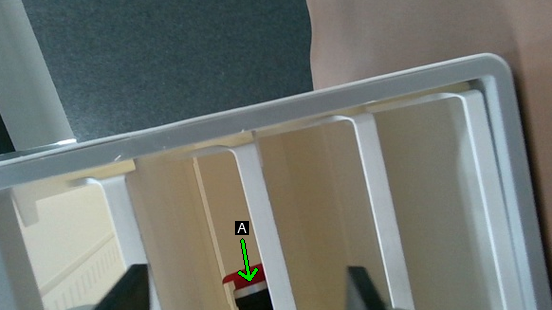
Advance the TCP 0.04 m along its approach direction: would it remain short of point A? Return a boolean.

True

